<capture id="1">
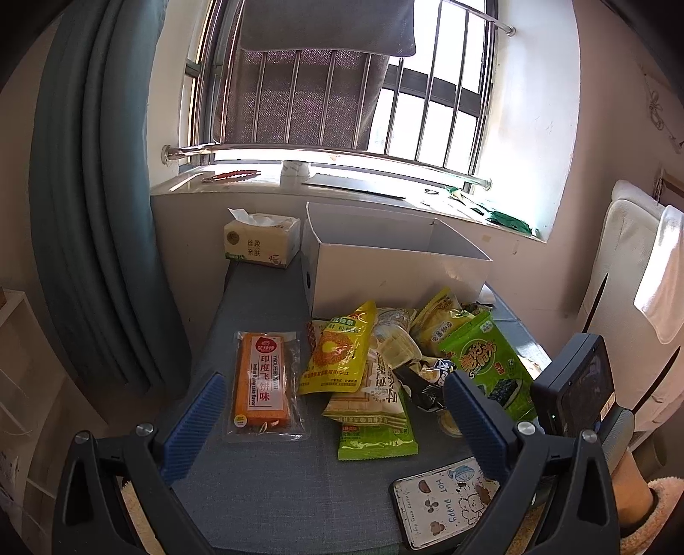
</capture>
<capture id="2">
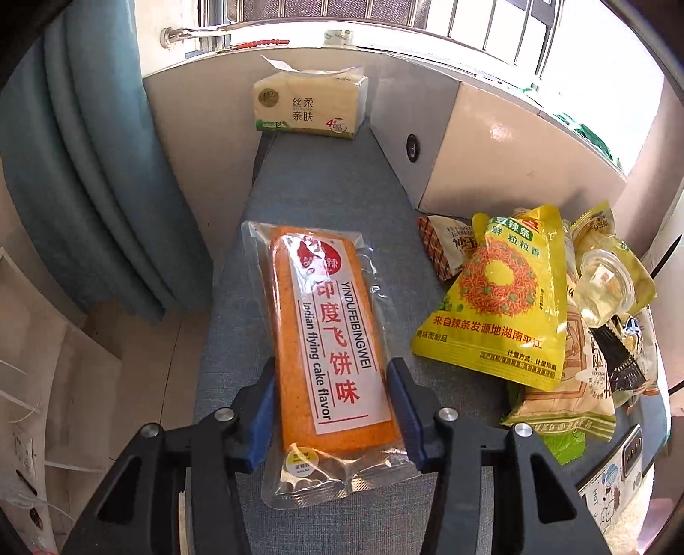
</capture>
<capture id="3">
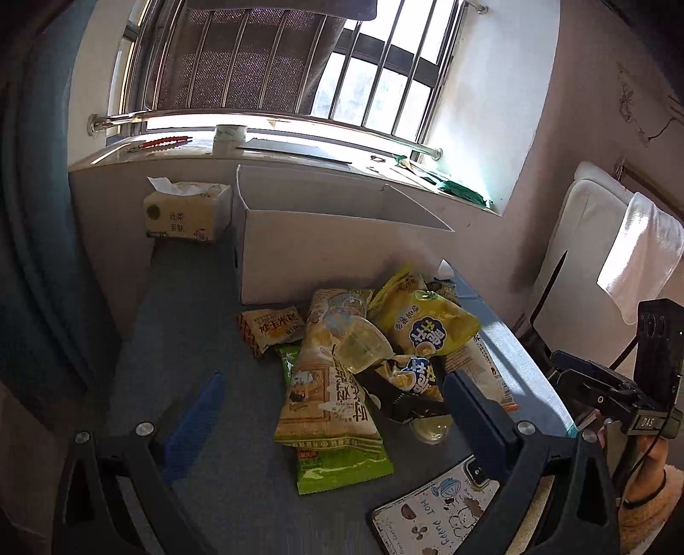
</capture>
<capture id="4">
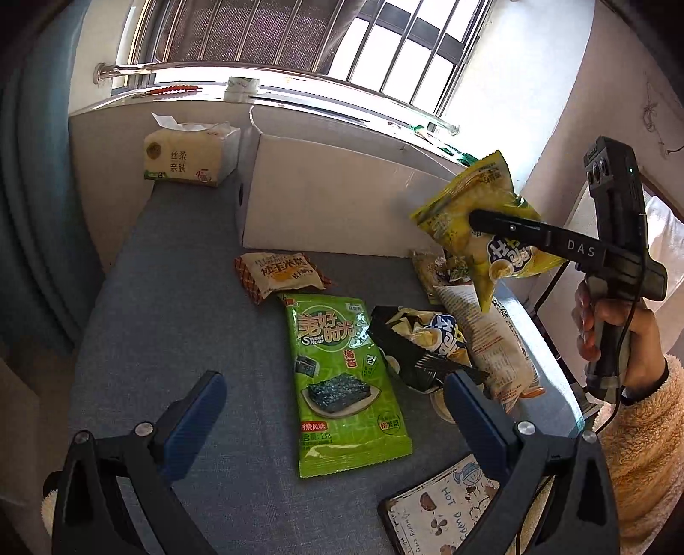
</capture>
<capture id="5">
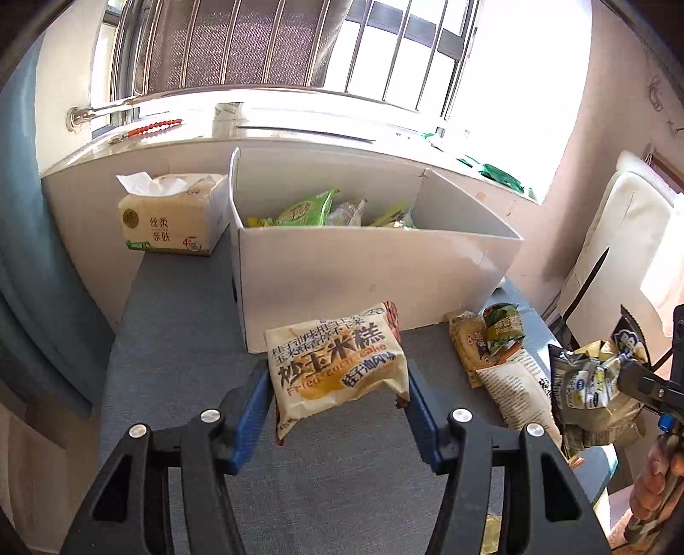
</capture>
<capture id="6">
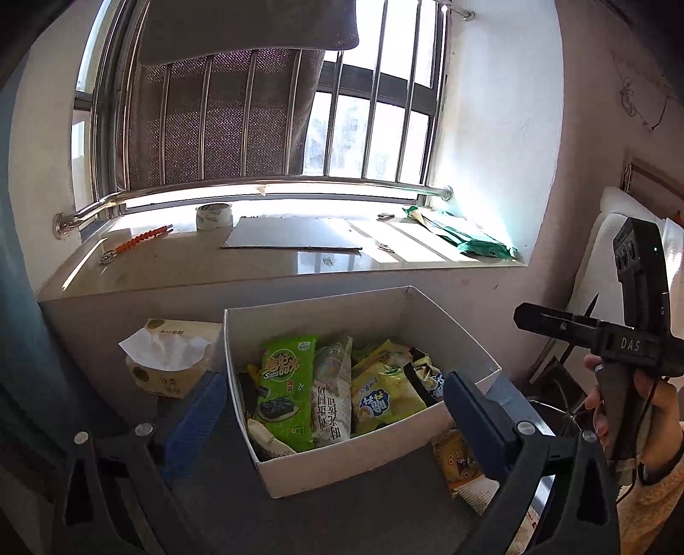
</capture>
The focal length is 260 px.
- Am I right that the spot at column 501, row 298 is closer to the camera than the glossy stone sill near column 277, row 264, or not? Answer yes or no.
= no
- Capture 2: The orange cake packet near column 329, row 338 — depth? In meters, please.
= 0.121
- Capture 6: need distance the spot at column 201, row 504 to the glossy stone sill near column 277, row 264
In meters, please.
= 0.374
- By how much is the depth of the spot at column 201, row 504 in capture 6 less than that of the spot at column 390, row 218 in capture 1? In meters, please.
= 0.362
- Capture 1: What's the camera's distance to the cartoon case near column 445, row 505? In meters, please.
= 0.156
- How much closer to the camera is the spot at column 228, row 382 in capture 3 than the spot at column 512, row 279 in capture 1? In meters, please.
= 0.525
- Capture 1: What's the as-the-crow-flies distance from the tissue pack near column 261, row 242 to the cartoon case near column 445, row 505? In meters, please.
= 0.482
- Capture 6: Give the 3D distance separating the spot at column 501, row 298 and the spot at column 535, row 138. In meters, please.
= 0.491
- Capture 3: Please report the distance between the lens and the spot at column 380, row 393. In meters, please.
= 0.188
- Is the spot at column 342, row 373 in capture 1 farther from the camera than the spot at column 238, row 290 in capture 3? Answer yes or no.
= no
